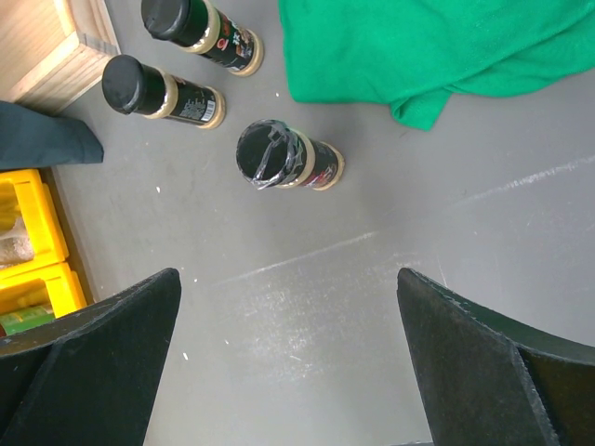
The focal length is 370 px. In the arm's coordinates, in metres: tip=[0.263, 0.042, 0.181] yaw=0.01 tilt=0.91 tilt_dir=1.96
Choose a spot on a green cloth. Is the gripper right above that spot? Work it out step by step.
Green cloth: pixel (403, 55)
Going straight down, the gripper lands at: (378, 241)
Error right in the image ≈ 0.022 m
Error up in the image ≈ 0.139 m
Image right, in the arm's axes = (cos(yaw), sin(yaw)) = (cos(0.01), sin(0.01)) = (1.000, 0.010)
Image up, in the arm's axes = (-sin(yaw), cos(yaw)) = (-0.010, 1.000)
Move = error right * image right + error up * image up = 0.022 * (1.000, 0.010) + 0.139 * (-0.010, 1.000) = (0.021, 0.139) m
Goal = tip + move = (0.263, 0.042) + (0.021, 0.139) = (0.284, 0.181) m
Distance to move = sqrt(0.021^2 + 0.139^2) = 0.141 m
Lined up (within 0.02 m)? 0.141 >= 0.02, so no
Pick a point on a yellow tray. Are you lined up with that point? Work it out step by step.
Yellow tray: pixel (21, 186)
Going straight down, the gripper lands at: (378, 241)
Error right in the image ≈ -0.414 m
Error up in the image ≈ 0.051 m
Image right, in the arm's axes = (cos(yaw), sin(yaw)) = (cos(0.01), sin(0.01)) = (1.000, 0.010)
Image up, in the arm's axes = (-sin(yaw), cos(yaw)) = (-0.010, 1.000)
Move = error right * image right + error up * image up = -0.414 * (1.000, 0.010) + 0.051 * (-0.010, 1.000) = (-0.415, 0.047) m
Goal = tip + move = (0.263, 0.042) + (-0.415, 0.047) = (-0.152, 0.089) m
Distance to move = sqrt((-0.415)^2 + 0.047^2) = 0.418 m
Lined up (within 0.02 m)? 0.418 >= 0.02, so no
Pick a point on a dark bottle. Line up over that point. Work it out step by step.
Dark bottle: pixel (277, 157)
Going straight down, the gripper lands at: (378, 241)
Error right in the image ≈ -0.036 m
Error up in the image ≈ 0.056 m
Image right, in the arm's axes = (cos(yaw), sin(yaw)) = (cos(0.01), sin(0.01)) = (1.000, 0.010)
Image up, in the arm's axes = (-sin(yaw), cos(yaw)) = (-0.010, 1.000)
Move = error right * image right + error up * image up = -0.036 * (1.000, 0.010) + 0.056 * (-0.010, 1.000) = (-0.037, 0.056) m
Goal = tip + move = (0.263, 0.042) + (-0.037, 0.056) = (0.226, 0.098) m
Distance to move = sqrt((-0.037)^2 + 0.056^2) = 0.067 m
Already lined up (within 0.02 m)? 0.067 >= 0.02, so no
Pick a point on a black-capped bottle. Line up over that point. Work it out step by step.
Black-capped bottle: pixel (139, 88)
Going straight down, the gripper lands at: (378, 241)
Error right in the image ≈ -0.146 m
Error up in the image ≈ 0.111 m
Image right, in the arm's axes = (cos(yaw), sin(yaw)) = (cos(0.01), sin(0.01)) = (1.000, 0.010)
Image up, in the arm's axes = (-sin(yaw), cos(yaw)) = (-0.010, 1.000)
Move = error right * image right + error up * image up = -0.146 * (1.000, 0.010) + 0.111 * (-0.010, 1.000) = (-0.147, 0.110) m
Goal = tip + move = (0.263, 0.042) + (-0.147, 0.110) = (0.116, 0.152) m
Distance to move = sqrt((-0.147)^2 + 0.110^2) = 0.184 m
Already lined up (within 0.02 m)? 0.184 >= 0.02, so no
